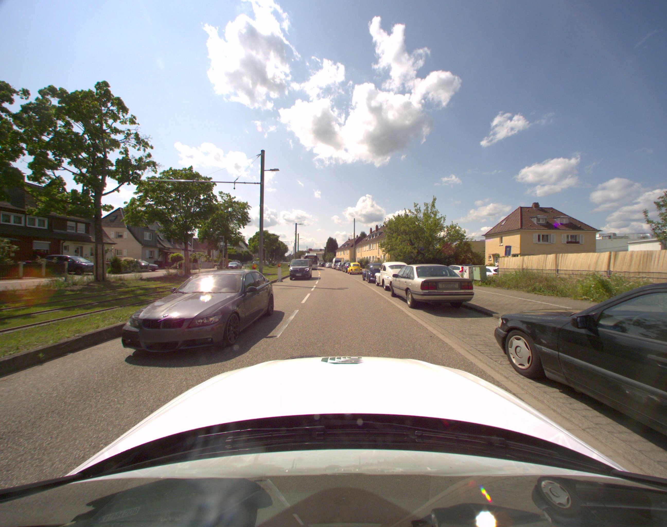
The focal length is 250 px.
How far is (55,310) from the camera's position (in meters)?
7.83

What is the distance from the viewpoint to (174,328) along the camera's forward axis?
4489mm

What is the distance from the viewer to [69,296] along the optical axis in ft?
36.5

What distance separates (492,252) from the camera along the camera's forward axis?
41.2 m

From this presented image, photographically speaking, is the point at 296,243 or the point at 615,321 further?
the point at 296,243

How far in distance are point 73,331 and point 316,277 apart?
20.7 metres

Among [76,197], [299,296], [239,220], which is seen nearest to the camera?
[299,296]

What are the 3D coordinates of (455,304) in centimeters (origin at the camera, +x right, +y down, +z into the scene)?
(382, 135, 814)

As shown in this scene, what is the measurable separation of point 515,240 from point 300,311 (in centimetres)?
3930

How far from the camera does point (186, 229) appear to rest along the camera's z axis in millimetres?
24691

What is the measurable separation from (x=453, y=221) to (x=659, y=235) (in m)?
20.2

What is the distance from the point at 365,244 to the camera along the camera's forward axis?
6433cm

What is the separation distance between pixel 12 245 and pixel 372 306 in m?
33.2

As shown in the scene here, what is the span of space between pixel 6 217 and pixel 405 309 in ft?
117

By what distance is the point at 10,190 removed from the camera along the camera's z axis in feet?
41.1

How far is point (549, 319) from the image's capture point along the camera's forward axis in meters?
2.87

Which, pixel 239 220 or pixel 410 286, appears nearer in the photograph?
pixel 410 286

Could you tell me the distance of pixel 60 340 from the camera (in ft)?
15.0

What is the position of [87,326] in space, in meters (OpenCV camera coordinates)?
(-5.77, 1.48, 5.75)

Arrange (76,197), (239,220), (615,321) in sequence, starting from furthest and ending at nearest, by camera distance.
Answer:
(239,220)
(76,197)
(615,321)

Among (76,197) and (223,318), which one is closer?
(223,318)

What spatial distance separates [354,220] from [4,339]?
4970 cm

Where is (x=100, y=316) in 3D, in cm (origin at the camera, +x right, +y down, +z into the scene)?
(-681, 154, 716)
